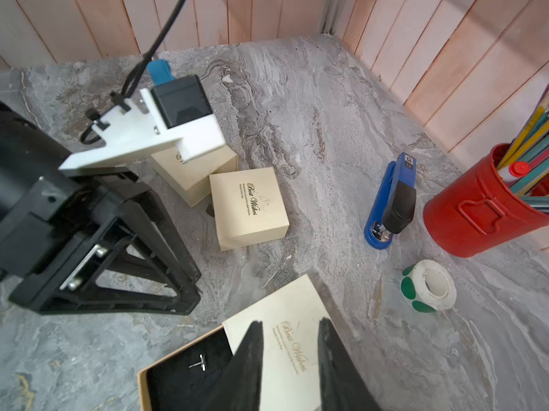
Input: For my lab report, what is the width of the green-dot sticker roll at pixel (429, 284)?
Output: I'd put it at 5.9 centimetres.
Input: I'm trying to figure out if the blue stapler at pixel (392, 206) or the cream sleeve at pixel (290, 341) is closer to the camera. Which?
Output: That's the cream sleeve.
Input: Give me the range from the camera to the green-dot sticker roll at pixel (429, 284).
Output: The depth is 27.0 centimetres.
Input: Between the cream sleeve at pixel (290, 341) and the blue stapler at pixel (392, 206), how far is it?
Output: 17.8 centimetres or so.
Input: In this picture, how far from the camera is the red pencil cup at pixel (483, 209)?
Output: Somewhere near 26.2 centimetres.
